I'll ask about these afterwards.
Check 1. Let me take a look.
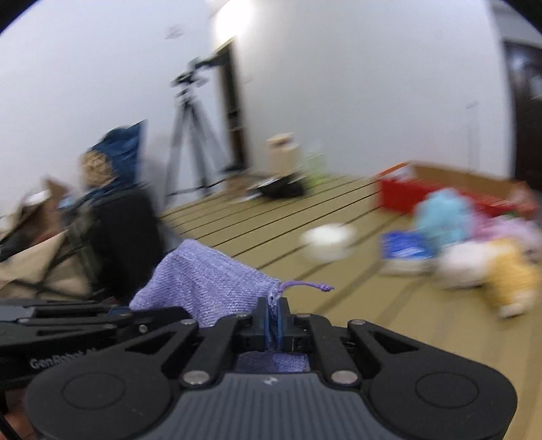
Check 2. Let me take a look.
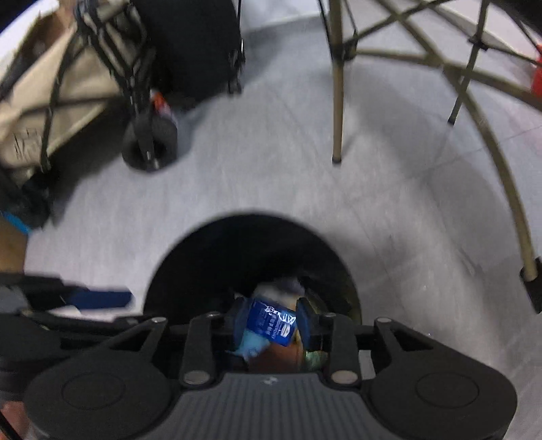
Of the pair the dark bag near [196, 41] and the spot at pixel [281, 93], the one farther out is the spot at pixel [281, 93].
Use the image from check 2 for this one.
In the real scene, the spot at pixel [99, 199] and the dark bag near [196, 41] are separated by 24.3 inches, point to point.
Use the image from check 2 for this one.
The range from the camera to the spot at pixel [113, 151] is 32.1 inches.
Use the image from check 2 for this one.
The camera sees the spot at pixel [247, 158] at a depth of 24.8 inches.
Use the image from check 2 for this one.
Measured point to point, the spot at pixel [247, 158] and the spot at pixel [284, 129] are 5.3 inches apart.
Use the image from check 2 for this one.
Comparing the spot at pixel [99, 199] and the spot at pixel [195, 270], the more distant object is the spot at pixel [99, 199].
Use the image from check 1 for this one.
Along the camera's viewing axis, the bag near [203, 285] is 6.2 inches out.
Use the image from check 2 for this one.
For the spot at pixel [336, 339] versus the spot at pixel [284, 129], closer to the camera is the spot at pixel [336, 339].
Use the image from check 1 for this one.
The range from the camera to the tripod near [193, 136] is 39.9 inches.
